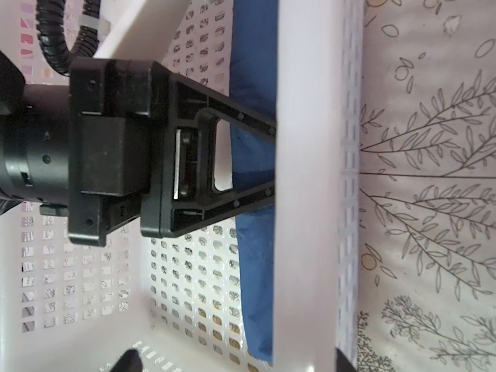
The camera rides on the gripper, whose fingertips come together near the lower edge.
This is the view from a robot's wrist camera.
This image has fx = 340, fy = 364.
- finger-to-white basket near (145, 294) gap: 22.2 cm
